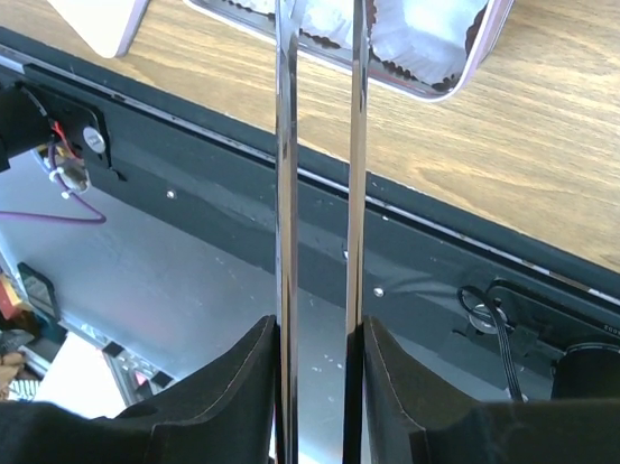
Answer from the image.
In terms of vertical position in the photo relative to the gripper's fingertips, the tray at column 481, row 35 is further up.
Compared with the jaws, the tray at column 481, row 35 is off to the right.
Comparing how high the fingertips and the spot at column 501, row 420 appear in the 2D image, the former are higher.
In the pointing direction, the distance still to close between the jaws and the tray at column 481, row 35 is 12.0 centimetres.
